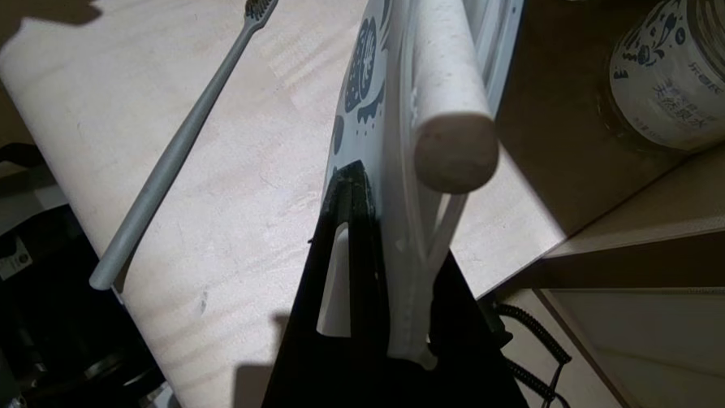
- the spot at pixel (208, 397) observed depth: 25.0 cm
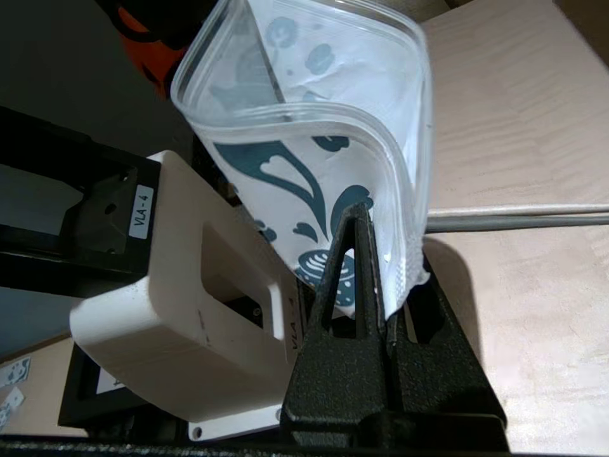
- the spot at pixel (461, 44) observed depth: 41.5 cm
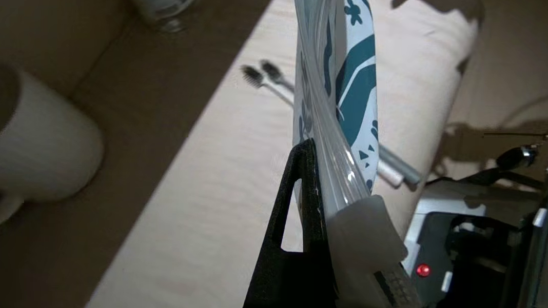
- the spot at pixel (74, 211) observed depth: 30.9 cm
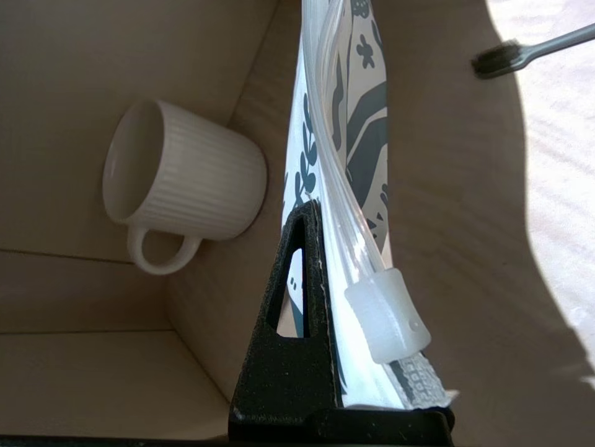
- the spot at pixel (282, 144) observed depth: 32.3 cm
